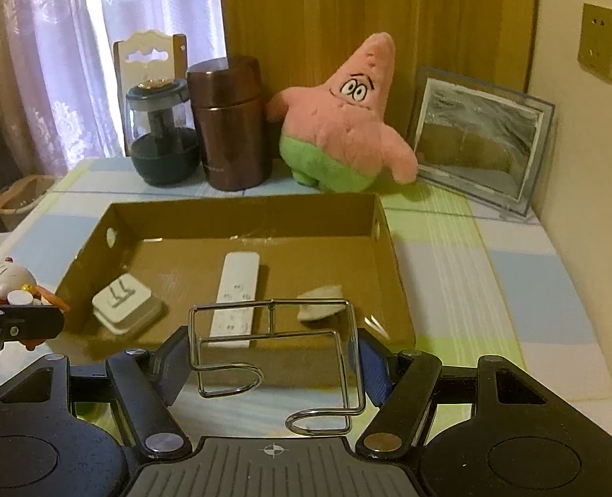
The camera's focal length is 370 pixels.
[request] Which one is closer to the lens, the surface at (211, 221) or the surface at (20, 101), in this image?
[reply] the surface at (211, 221)
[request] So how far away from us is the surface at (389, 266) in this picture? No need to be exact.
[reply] 0.36m
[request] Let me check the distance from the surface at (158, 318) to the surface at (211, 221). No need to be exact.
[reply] 0.14m
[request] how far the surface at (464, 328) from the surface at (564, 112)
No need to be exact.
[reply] 0.34m
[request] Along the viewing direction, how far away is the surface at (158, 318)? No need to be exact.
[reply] 0.37m
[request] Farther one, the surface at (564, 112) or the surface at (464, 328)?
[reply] the surface at (564, 112)
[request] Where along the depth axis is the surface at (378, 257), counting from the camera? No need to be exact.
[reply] 0.41m
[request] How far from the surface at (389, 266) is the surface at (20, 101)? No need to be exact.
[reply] 2.02m
